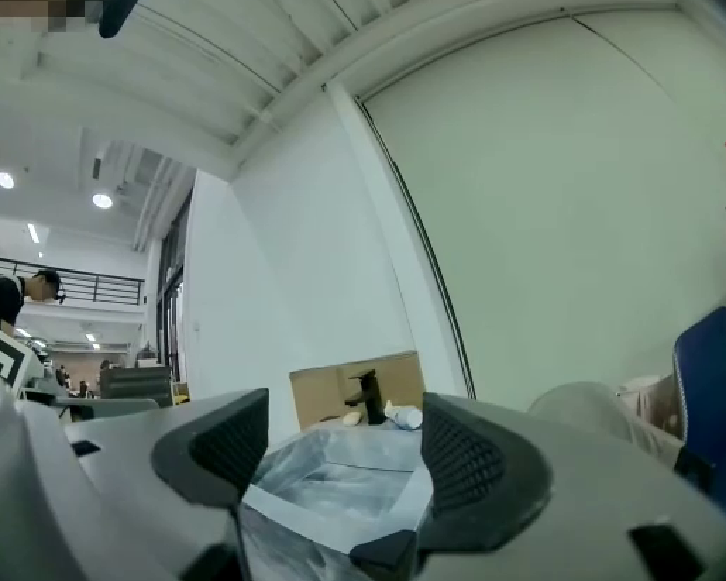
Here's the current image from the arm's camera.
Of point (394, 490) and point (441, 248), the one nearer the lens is point (394, 490).
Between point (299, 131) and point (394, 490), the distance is 1.817 meters.
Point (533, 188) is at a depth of 0.713 meters.
